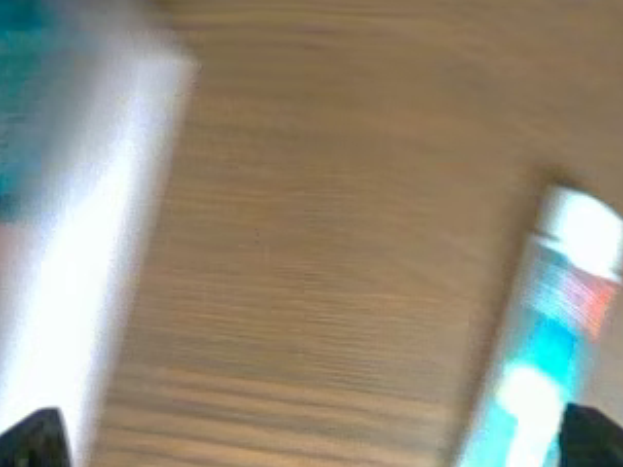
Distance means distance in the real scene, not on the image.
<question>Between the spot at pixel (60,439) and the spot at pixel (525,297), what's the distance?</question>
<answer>approx. 8.3 inches</answer>
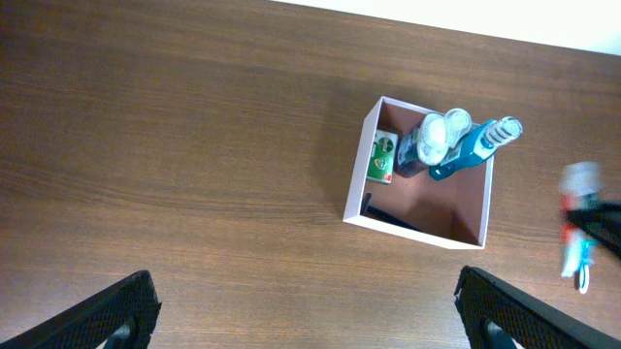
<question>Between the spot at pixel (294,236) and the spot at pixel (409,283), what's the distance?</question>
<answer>approx. 8.1 inches</answer>
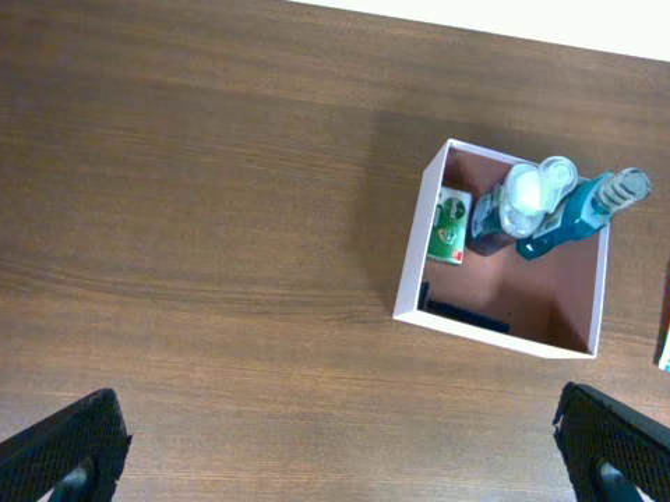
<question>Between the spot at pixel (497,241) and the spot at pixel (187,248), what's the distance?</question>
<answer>approx. 13.8 inches</answer>
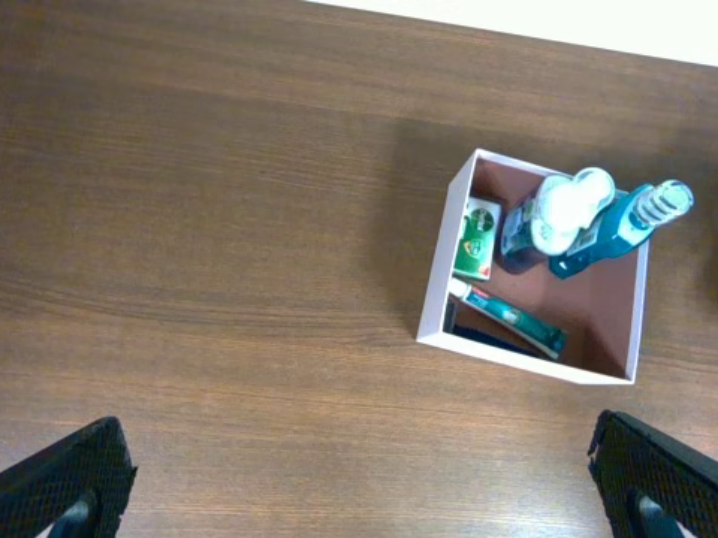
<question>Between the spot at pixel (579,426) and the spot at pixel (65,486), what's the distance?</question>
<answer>approx. 21.5 inches</answer>
